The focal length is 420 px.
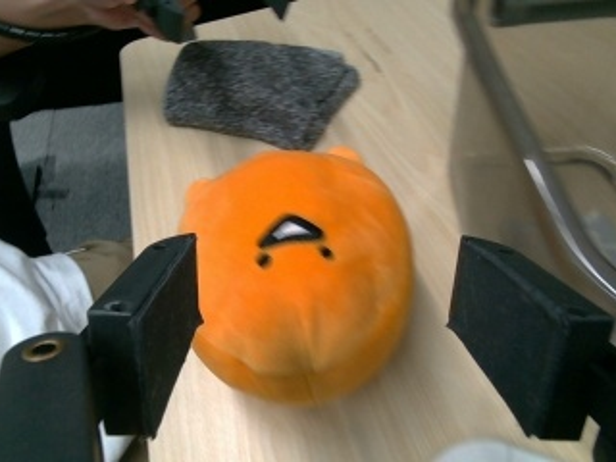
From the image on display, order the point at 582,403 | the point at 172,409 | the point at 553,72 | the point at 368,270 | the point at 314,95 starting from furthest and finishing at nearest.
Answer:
1. the point at 553,72
2. the point at 314,95
3. the point at 172,409
4. the point at 368,270
5. the point at 582,403

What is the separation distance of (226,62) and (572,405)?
1.264 ft

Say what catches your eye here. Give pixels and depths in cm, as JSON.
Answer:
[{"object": "orange plush toy", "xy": [301, 268], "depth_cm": 16.9}]

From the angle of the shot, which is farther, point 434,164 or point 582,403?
point 434,164

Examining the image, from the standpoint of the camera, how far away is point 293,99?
0.381 metres

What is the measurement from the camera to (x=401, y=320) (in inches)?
7.56

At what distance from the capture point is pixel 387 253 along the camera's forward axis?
7.55 inches

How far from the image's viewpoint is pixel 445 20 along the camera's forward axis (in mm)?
488

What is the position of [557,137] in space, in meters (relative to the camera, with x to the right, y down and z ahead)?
(0.205, -0.077, 0.356)

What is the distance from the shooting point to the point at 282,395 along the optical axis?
17.9 centimetres

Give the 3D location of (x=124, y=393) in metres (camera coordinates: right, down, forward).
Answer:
(-0.030, 0.027, 0.067)

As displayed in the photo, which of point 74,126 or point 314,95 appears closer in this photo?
point 314,95

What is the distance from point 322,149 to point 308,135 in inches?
0.69

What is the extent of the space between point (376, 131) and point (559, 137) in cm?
14.9

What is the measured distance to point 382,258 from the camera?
0.618 feet

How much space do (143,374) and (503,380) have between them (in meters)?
0.068

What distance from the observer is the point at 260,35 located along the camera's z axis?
1.634 ft

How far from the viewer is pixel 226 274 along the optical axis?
6.95 inches
